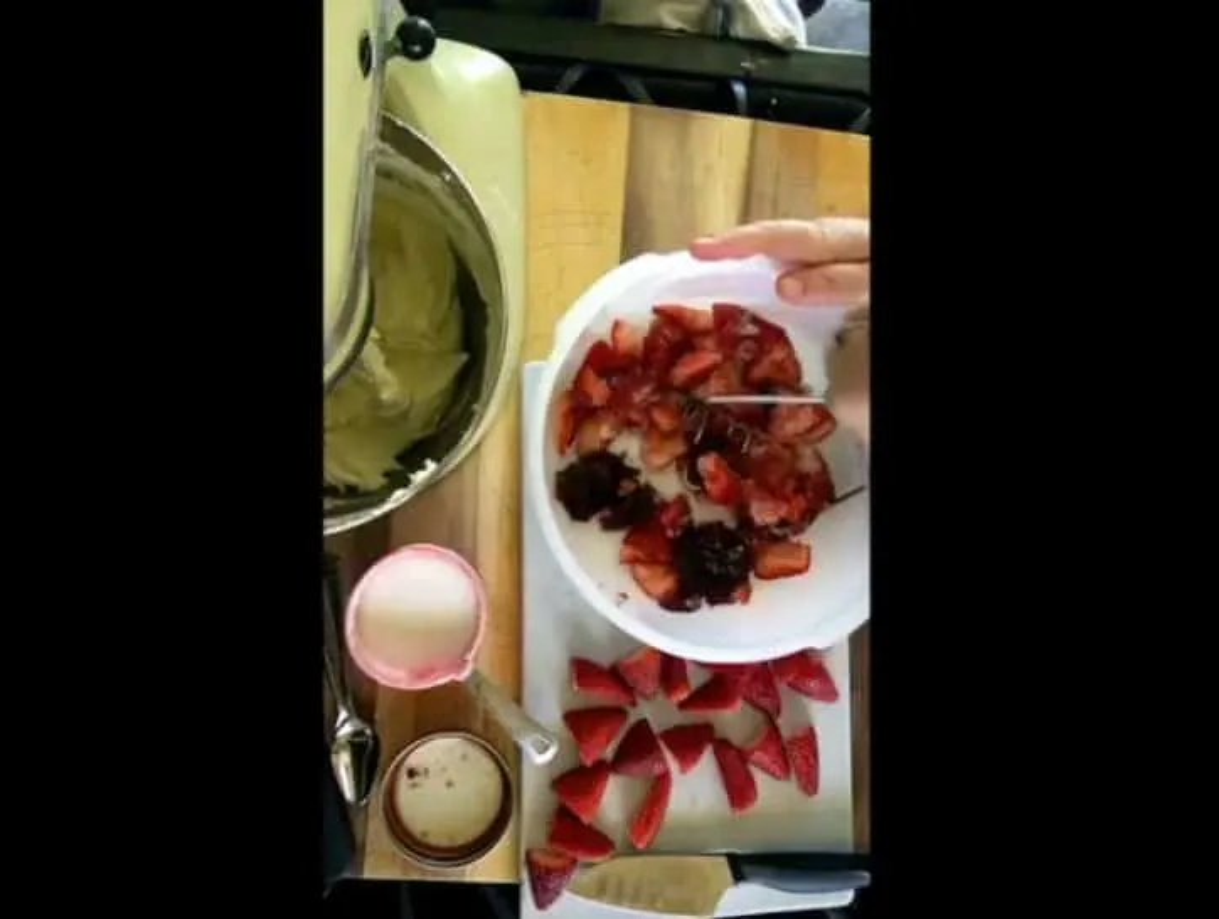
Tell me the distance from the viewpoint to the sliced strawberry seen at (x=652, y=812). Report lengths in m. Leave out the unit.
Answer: 1.478
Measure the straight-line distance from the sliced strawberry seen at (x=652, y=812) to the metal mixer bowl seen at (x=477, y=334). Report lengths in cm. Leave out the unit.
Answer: 30.0
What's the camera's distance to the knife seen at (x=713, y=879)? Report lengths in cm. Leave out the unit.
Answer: 148.2
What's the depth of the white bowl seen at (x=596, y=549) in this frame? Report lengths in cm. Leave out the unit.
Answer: 146.7
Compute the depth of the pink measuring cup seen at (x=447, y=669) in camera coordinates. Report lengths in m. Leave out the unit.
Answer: 1.431
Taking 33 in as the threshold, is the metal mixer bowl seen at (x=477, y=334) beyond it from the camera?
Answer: Yes
